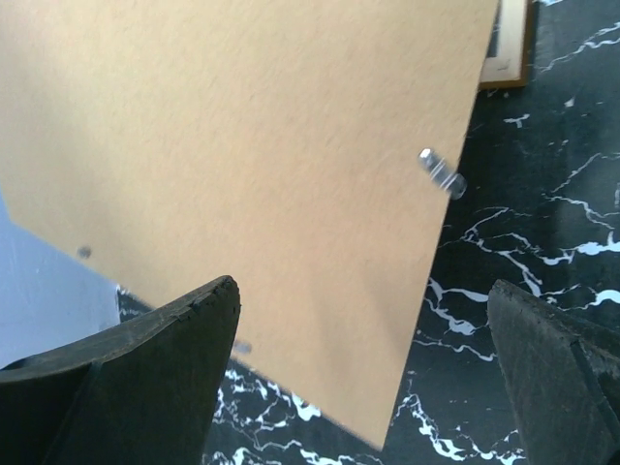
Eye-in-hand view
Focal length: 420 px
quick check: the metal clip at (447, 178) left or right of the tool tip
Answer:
Right, I think.
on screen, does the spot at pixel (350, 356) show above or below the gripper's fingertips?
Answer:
In the picture, the spot at pixel (350, 356) is below the gripper's fingertips.
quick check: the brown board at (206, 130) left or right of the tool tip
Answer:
Left, I think.
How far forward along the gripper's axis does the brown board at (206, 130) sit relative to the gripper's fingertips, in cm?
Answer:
Around 9.4 cm forward.
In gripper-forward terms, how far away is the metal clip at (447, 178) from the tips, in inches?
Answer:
Still 1.3 in.
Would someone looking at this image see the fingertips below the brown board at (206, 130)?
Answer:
Yes.
